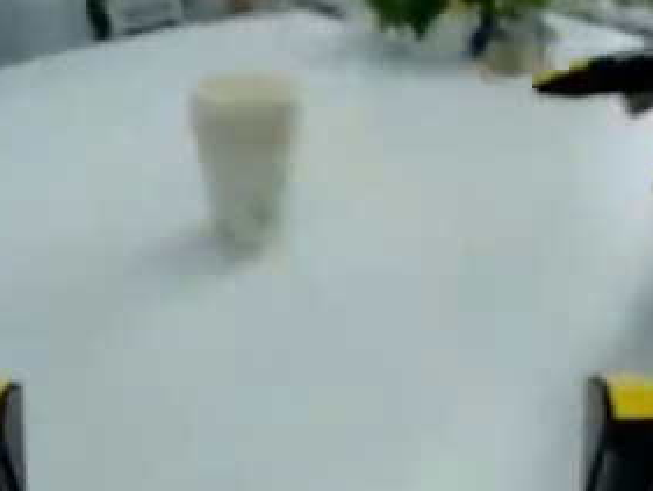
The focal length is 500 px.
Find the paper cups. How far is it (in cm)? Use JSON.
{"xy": [245, 152], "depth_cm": 30.6}
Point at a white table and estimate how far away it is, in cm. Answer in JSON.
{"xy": [189, 396], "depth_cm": 23.9}
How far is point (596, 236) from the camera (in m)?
0.362
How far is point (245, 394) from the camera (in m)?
0.241
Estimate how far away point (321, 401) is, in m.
0.236
